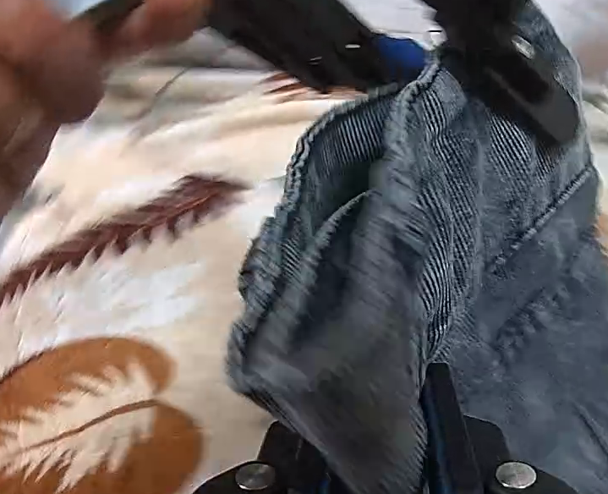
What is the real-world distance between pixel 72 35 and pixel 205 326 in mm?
231

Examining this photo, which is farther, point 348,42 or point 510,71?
point 348,42

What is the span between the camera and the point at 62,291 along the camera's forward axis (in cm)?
31.1

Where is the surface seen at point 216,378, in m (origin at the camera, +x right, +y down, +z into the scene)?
(-0.047, 0.069, 0.266)

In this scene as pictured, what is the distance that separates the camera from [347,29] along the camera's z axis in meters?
0.15

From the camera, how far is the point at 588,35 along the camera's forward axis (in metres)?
0.43

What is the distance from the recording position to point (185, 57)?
54.2cm

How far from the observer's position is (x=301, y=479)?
0.08 m

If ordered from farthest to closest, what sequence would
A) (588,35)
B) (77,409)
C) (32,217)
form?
(588,35) → (32,217) → (77,409)

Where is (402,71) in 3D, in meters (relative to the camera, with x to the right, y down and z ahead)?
(0.030, -0.055, 0.154)

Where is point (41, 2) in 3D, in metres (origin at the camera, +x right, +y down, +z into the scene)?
(-0.045, -0.040, 0.072)

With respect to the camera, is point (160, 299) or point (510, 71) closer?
point (510, 71)

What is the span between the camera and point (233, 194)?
0.39 metres

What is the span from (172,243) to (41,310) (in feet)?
0.33

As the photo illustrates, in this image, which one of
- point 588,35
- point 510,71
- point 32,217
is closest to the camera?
point 510,71

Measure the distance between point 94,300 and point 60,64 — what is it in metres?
0.25

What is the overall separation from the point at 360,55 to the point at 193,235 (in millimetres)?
228

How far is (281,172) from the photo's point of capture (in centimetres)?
41.7

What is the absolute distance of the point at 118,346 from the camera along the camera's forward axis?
27.9cm

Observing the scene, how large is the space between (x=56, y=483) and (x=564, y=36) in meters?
0.52

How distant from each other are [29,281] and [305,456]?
295 millimetres

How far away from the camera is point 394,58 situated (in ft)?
0.50

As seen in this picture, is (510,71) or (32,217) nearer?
(510,71)
